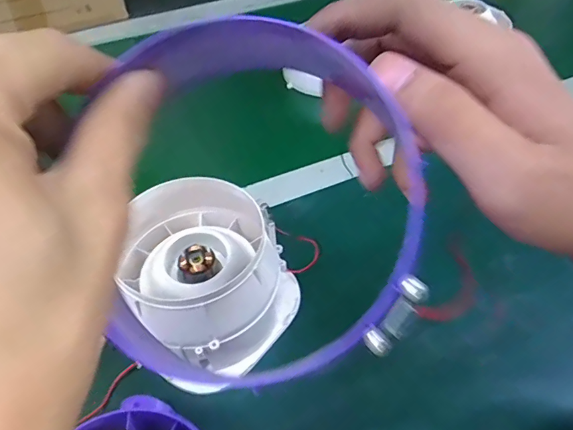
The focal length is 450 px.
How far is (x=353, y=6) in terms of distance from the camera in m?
0.163

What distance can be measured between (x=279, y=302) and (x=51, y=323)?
1.010ft

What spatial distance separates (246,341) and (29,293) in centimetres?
29.6

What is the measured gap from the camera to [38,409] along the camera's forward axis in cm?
9.8

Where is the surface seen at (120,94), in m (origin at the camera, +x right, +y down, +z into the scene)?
(-0.053, -0.039, 0.146)

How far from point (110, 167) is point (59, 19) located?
0.711 metres

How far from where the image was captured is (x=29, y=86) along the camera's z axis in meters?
0.109

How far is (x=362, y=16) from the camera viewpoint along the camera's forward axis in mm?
163

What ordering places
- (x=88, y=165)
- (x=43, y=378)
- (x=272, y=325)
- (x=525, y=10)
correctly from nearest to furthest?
(x=43, y=378) → (x=88, y=165) → (x=272, y=325) → (x=525, y=10)

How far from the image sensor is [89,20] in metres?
0.728

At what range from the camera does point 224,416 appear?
340 mm

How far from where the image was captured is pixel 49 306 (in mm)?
98

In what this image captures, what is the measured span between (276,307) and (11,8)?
0.616m

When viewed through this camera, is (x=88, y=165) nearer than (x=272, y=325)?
Yes

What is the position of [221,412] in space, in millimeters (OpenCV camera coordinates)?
(-48, 148, 341)

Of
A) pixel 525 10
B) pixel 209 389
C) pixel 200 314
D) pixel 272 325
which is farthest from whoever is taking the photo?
pixel 525 10

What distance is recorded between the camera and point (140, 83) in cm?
15.2

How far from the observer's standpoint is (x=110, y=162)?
13.3cm

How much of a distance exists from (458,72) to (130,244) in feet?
0.984

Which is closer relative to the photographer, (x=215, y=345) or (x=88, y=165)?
(x=88, y=165)

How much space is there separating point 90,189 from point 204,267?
0.229 m

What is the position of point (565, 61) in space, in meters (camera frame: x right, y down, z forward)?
(0.876, -0.479, 1.426)

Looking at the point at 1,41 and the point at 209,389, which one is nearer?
the point at 1,41
